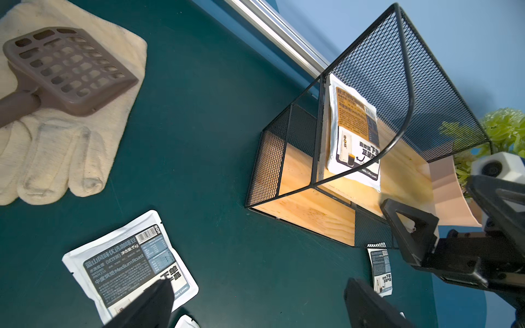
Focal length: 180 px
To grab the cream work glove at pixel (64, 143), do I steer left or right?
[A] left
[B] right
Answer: [A]
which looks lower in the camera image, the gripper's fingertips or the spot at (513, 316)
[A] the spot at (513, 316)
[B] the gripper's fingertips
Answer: [A]
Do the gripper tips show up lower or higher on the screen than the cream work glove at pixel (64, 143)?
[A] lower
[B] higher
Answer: [A]
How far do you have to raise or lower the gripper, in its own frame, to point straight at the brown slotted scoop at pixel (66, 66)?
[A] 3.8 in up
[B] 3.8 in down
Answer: [A]
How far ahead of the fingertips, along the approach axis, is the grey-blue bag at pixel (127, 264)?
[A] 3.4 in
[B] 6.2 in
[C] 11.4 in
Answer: [A]
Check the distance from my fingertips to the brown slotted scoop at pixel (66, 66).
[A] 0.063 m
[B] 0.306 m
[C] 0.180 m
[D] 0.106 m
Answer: [B]
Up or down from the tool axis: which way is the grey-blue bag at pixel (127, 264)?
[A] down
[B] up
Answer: [A]
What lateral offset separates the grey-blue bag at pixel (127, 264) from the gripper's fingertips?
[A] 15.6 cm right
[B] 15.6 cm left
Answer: [B]
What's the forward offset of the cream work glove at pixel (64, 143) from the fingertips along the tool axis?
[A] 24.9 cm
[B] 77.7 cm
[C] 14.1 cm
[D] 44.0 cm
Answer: [C]
